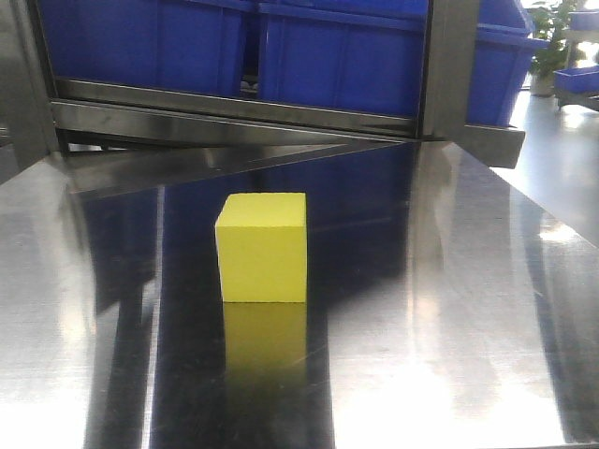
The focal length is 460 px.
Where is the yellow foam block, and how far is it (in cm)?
(261, 239), 30.8 cm
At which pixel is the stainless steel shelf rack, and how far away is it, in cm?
(78, 137), 78.2 cm
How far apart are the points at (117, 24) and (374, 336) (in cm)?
68.3
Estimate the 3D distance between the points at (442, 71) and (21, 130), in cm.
64.0
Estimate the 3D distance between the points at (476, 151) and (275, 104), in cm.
35.7
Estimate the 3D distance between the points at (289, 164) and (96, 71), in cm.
35.5
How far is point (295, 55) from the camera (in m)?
0.760
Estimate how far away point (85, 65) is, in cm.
75.6
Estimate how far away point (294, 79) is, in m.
0.768
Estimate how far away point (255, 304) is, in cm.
32.7
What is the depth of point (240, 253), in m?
0.312
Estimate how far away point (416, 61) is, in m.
0.762
